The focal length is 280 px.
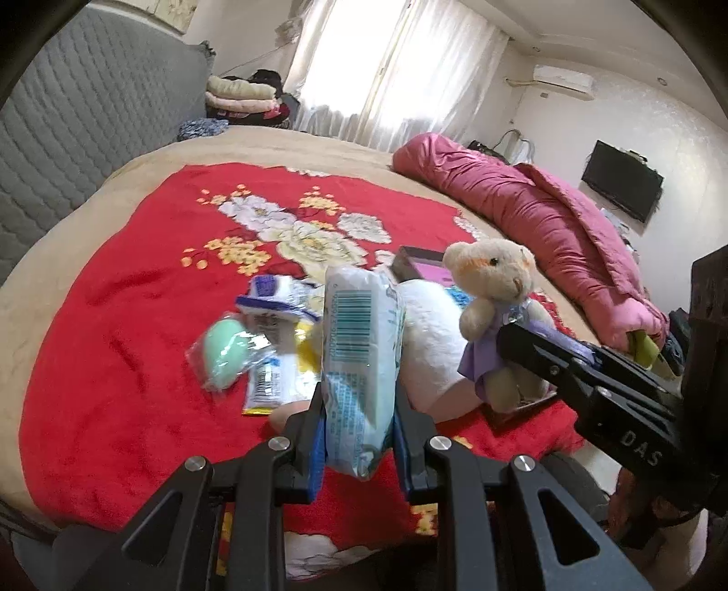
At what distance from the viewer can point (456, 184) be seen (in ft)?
3.491

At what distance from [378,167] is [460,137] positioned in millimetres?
2475

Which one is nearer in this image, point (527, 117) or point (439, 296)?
point (439, 296)

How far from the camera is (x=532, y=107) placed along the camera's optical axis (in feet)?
7.049

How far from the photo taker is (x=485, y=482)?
0.064 meters

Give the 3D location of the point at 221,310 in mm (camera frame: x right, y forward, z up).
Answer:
(-144, 264, 8)

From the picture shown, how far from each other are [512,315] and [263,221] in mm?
435

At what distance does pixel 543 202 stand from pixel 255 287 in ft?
3.296

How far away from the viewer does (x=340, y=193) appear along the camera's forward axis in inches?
25.10

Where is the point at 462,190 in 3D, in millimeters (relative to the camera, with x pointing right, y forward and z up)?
(431, 1051, 543)

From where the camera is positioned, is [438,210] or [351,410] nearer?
[351,410]

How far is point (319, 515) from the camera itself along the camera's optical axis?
0.165 m

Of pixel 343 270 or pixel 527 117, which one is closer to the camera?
pixel 343 270

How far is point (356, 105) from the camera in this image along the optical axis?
2218mm

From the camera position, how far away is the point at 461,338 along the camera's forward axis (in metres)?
0.229

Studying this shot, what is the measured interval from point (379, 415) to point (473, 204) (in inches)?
46.10

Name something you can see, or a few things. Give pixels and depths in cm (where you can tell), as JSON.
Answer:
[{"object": "pale blue tissue pack", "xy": [361, 345], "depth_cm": 9.5}, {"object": "red flowered blanket", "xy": [113, 354]}, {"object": "bag", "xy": [223, 354], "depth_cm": 20.0}, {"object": "bear", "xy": [493, 291], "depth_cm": 13.9}, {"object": "pink duvet", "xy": [537, 213], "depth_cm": 79.1}]

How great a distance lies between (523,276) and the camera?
0.429 ft
